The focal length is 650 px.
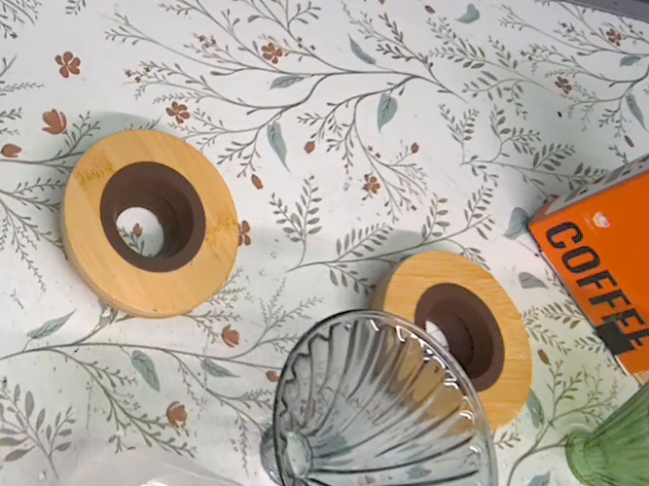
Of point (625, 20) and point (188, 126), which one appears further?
point (625, 20)

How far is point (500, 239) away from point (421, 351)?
195 millimetres

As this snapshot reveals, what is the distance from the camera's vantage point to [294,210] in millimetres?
428

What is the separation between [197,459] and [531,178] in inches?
12.99

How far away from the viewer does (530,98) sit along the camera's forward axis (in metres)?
0.583

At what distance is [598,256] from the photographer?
507 mm

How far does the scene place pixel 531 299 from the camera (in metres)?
0.511

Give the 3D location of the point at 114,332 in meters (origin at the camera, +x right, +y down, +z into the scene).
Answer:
(-0.111, 0.046, 0.337)

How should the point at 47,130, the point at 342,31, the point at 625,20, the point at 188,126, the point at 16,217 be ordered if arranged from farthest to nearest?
1. the point at 625,20
2. the point at 342,31
3. the point at 188,126
4. the point at 47,130
5. the point at 16,217

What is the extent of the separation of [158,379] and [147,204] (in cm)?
9.3

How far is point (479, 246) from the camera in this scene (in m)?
0.502

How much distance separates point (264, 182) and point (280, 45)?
104 mm

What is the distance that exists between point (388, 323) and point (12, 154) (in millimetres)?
212

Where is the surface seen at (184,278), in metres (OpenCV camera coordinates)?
(-0.074, 0.018, 0.341)

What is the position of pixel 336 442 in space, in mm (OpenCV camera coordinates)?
(1, 97, 365)

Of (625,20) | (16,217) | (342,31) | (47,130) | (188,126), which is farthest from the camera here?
(625,20)

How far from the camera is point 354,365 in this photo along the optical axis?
0.341 meters

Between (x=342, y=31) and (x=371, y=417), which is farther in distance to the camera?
(x=342, y=31)

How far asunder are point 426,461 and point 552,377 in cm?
17.8

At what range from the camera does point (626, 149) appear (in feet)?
2.039

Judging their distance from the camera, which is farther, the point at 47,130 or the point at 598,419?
the point at 598,419

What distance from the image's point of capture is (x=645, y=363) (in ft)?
1.707

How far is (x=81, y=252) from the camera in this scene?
1.029ft
